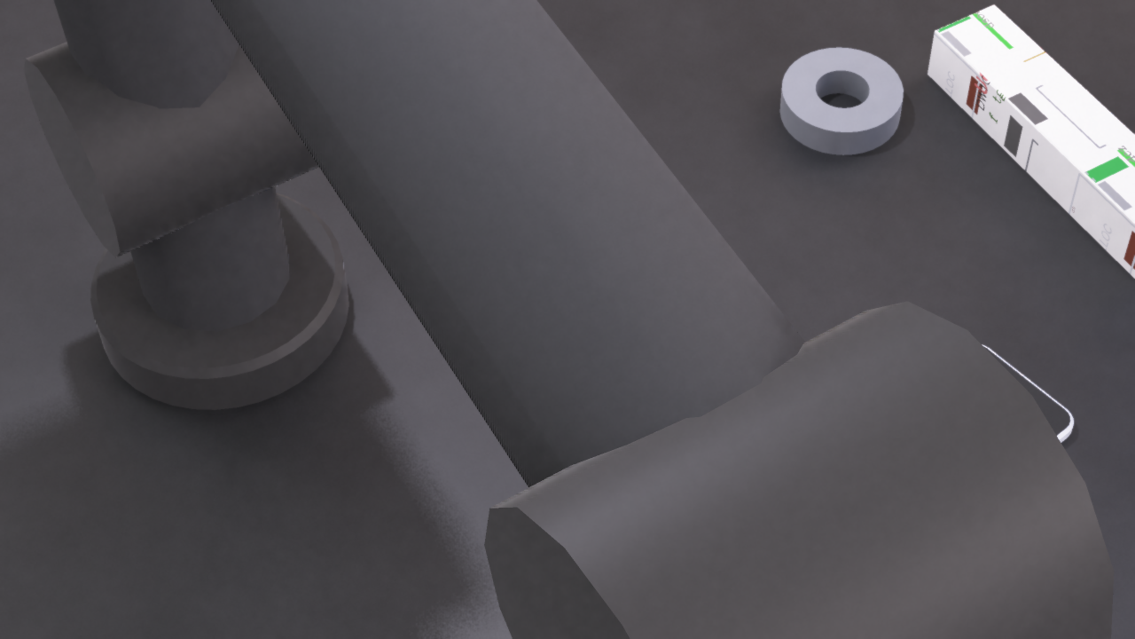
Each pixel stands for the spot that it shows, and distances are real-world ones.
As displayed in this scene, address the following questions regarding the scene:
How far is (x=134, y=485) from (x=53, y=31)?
1.186ft

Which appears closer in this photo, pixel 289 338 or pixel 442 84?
pixel 442 84

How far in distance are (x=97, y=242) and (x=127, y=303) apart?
0.090 m

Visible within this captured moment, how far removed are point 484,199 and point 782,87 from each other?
68.9 cm

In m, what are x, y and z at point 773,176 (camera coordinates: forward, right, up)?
(1.156, 0.121, 0.084)

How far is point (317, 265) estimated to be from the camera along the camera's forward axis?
42.24 inches

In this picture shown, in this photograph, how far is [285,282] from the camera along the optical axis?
1062mm

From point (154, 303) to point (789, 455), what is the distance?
65.5 centimetres

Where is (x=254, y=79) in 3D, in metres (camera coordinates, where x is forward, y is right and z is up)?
(0.938, -0.149, 0.114)

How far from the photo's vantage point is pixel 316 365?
106.5cm

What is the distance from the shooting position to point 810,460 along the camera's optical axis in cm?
44.7

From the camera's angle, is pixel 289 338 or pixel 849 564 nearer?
pixel 849 564

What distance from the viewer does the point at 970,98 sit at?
1.174 m

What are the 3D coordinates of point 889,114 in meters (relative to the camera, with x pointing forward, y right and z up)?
(1.159, 0.189, 0.120)

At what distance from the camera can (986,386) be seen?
45.9cm

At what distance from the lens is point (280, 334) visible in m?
1.043

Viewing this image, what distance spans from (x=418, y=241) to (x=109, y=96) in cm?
44.0

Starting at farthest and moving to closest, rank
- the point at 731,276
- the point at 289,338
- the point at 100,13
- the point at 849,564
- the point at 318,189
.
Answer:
the point at 318,189 > the point at 289,338 > the point at 100,13 > the point at 731,276 > the point at 849,564

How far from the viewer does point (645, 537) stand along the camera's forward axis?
43.5 cm

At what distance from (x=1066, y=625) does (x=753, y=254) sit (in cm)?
66.7

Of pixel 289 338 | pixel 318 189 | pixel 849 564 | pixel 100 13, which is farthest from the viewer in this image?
pixel 318 189

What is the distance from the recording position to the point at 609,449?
0.475 meters
